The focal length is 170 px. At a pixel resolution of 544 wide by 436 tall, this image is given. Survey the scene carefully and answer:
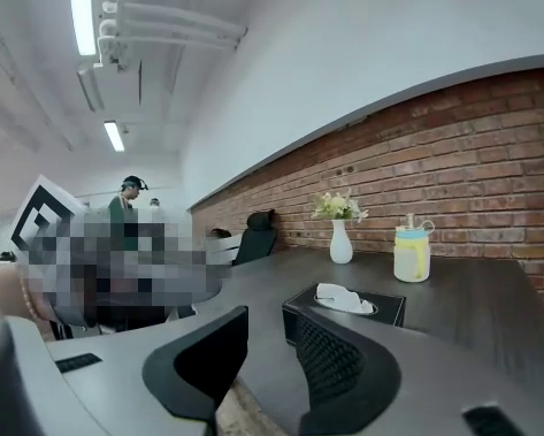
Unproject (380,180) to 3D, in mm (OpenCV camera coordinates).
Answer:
(519, -184, 745)

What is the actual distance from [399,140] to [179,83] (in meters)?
2.86

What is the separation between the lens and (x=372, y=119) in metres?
0.72

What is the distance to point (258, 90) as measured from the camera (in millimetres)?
1189

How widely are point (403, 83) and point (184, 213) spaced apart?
14.576ft

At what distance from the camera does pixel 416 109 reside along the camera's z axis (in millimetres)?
544

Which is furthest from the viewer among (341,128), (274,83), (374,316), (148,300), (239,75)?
(239,75)

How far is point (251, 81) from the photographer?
1244 mm

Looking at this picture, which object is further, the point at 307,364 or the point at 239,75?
the point at 239,75

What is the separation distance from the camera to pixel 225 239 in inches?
63.56

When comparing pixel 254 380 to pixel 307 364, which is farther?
pixel 254 380

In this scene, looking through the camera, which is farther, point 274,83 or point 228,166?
point 228,166

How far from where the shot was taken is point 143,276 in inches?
4.47

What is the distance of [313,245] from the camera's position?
114.7 cm

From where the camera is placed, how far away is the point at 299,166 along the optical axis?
1.16 metres

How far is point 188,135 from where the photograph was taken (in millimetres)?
3118

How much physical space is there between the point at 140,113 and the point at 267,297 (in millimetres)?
3622

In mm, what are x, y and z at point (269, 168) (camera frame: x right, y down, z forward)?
(-20, -415, 1422)

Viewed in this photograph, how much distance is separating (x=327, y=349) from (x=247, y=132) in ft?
5.09

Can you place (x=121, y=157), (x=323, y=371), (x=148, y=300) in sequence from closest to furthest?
(x=323, y=371) → (x=148, y=300) → (x=121, y=157)

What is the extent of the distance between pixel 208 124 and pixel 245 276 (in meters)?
2.16

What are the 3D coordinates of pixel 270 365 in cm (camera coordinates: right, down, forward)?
(-0.3, 28.0, 27.0)

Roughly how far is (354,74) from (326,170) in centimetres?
53.3
